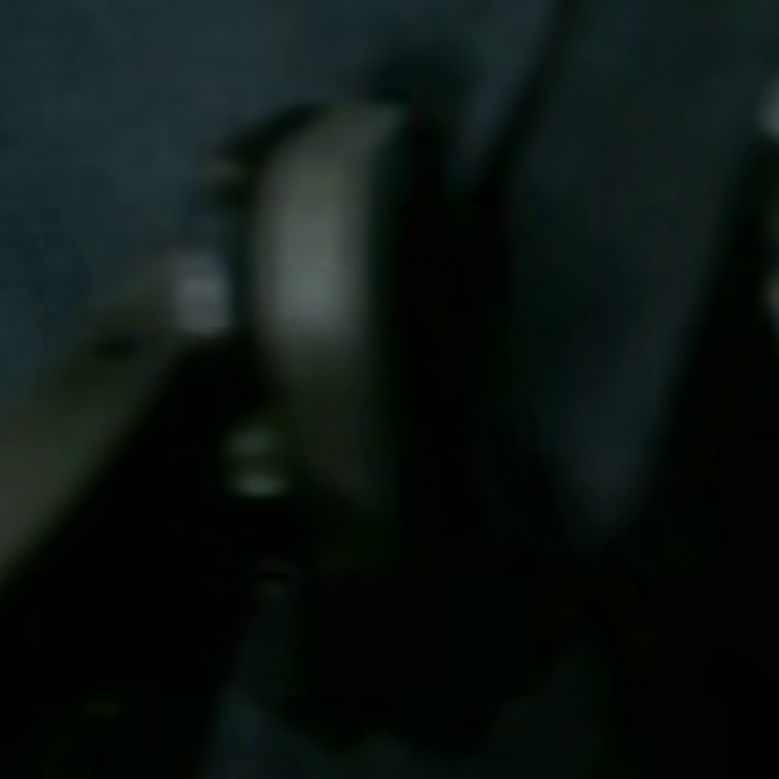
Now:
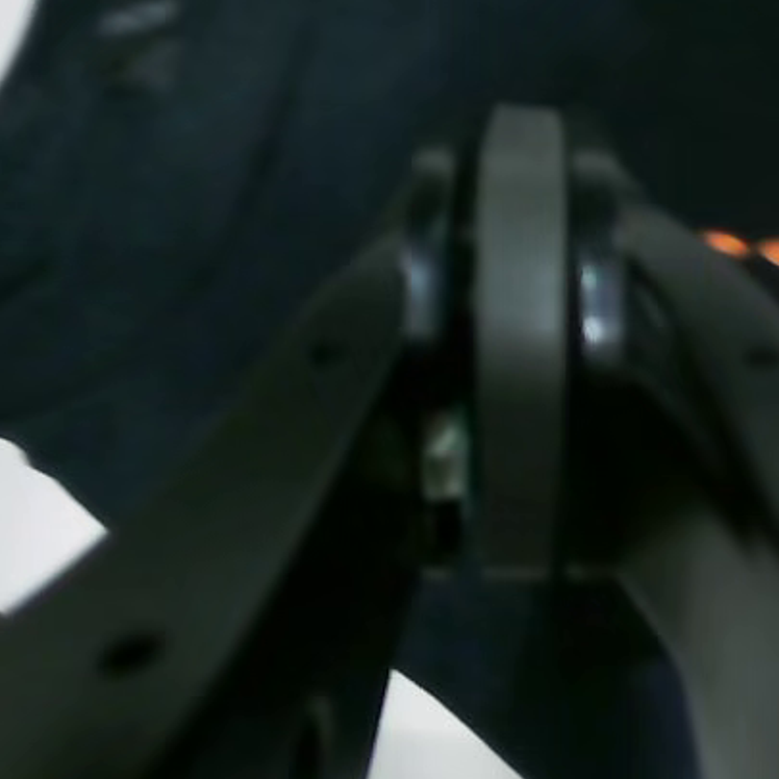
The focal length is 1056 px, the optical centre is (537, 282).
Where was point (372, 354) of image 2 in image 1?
on the gripper
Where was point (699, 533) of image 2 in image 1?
on the gripper
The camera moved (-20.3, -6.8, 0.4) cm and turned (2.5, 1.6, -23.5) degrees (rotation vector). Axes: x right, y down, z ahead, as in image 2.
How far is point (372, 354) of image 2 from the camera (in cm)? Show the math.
In image 1: it moves with the camera, so can't triangulate
Estimated depth ~ 8.5 cm
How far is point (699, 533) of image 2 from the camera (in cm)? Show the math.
In image 1: it moves with the camera, so can't triangulate
Estimated depth ~ 8.2 cm
